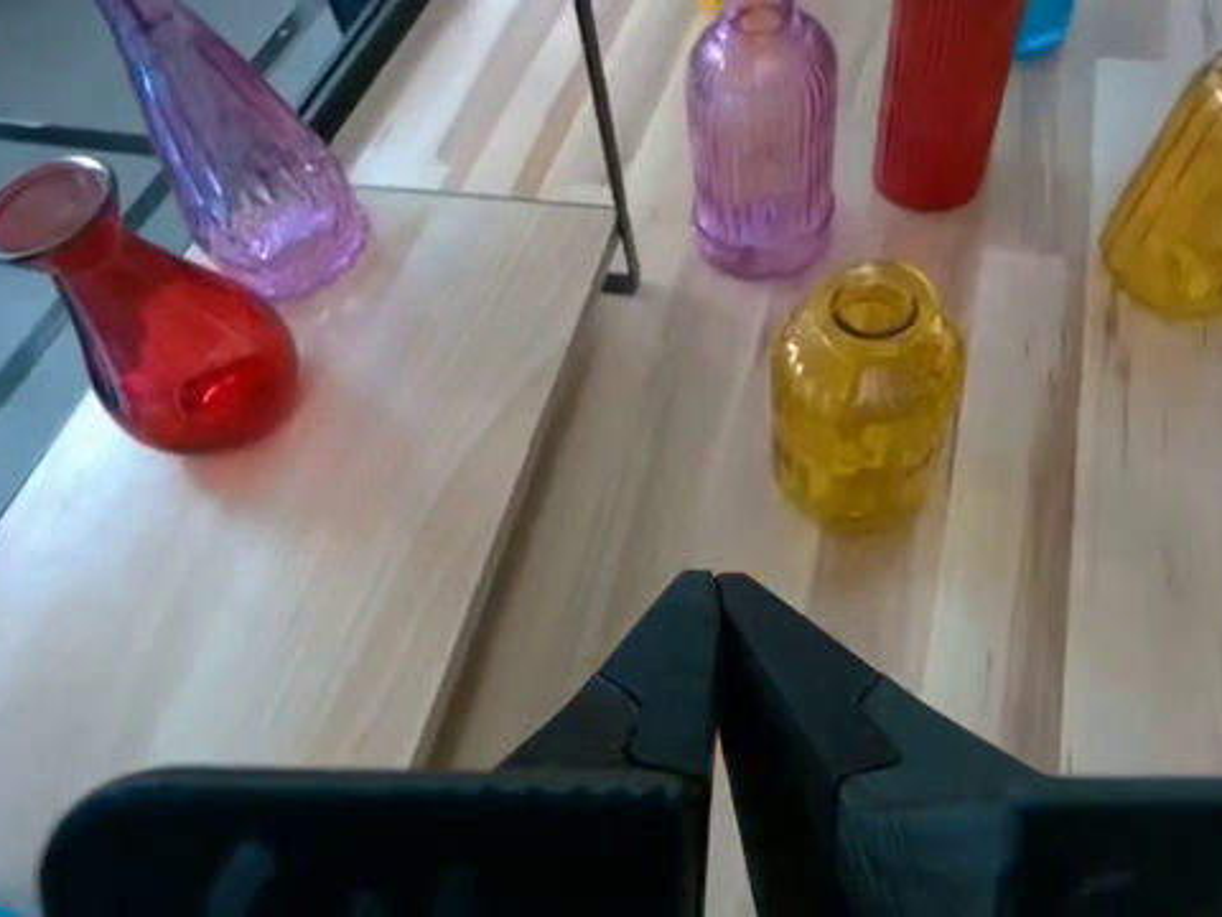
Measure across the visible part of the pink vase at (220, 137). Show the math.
Real span: about 5.1 cm
Endpoints: (164, 167), (286, 103)
Span in the image = sqrt((286 - 164)^2 + (167 - 103)^2) = 138 px
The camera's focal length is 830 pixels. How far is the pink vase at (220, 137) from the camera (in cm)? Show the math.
Distance from the camera = focal length * real span / span in the image = 830 * 5.1 / 138 = 30.7 cm
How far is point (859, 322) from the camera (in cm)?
24.7
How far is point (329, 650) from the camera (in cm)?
26.6
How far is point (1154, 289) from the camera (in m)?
0.336
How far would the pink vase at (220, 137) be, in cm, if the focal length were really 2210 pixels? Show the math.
Distance from the camera = focal length * real span / span in the image = 2210 * 5.1 / 138 = 81.7 cm
